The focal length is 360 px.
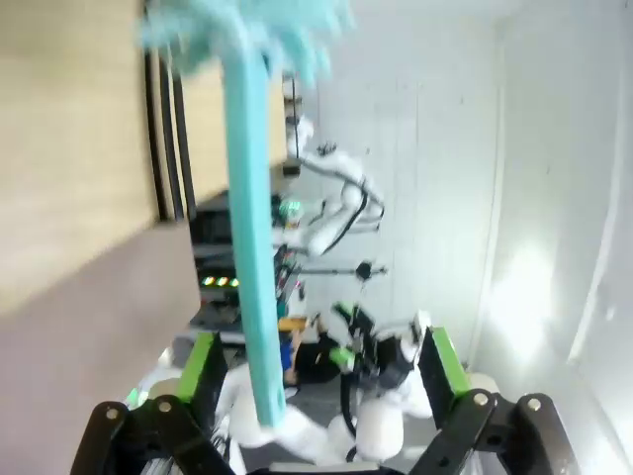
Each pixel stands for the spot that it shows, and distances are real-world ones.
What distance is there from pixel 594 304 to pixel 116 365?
2.182m

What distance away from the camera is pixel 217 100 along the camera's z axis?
1.045 ft

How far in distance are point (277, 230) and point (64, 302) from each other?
1561mm

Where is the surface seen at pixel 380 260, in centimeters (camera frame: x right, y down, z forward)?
(65.8, 18.6, 368.6)

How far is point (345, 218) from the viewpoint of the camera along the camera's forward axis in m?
1.853

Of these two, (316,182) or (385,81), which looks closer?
(385,81)

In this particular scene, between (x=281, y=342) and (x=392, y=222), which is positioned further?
(x=392, y=222)

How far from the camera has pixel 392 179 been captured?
3.344 metres

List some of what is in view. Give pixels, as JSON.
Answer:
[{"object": "teal duster", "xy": [249, 246]}]

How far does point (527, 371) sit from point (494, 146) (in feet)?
6.577

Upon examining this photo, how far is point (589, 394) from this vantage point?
58.57 inches

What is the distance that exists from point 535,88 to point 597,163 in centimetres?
95.7

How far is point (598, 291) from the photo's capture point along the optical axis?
1.533 meters

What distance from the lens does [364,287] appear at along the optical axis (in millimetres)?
3845

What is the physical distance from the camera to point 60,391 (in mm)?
458

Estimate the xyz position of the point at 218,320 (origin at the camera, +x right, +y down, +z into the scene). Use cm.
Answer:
(-79.8, 62.4, 278.5)

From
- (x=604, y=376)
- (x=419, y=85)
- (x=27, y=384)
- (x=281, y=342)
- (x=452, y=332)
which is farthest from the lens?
(x=452, y=332)

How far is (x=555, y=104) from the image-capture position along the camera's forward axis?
6.210 feet
